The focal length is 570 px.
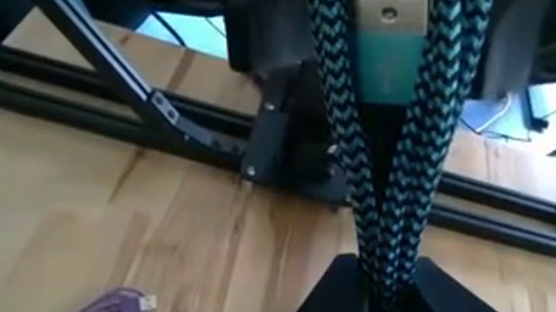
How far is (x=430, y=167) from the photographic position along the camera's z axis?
0.291 ft

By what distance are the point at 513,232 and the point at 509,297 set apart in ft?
0.269

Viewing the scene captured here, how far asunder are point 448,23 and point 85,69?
2.009ft

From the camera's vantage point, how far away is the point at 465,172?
68.3 cm

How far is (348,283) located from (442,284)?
1.5 centimetres

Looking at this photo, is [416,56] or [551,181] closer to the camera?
[416,56]

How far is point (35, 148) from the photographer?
58.3 cm

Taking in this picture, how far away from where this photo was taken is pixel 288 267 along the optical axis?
0.546m

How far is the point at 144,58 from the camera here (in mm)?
709

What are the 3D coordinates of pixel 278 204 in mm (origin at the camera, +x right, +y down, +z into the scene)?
(2, 51, 598)

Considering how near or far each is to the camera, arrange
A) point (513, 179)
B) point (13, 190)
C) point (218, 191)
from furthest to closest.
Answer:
point (513, 179) → point (218, 191) → point (13, 190)

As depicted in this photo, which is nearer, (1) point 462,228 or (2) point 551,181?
(1) point 462,228

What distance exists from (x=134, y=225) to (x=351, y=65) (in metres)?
0.480

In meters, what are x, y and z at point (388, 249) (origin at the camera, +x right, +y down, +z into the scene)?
(0.019, 0.016, 0.093)

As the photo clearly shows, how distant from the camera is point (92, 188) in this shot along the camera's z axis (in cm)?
56.3

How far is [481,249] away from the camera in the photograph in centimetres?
61.3

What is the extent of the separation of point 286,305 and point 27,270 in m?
0.221

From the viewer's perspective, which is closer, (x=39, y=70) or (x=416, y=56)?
(x=416, y=56)

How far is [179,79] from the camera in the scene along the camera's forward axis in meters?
0.697

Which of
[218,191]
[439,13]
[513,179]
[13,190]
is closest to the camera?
[439,13]

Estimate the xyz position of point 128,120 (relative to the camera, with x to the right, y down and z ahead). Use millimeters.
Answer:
(-154, -37, 615)

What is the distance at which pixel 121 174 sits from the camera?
0.583m

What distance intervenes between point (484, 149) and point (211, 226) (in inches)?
15.21
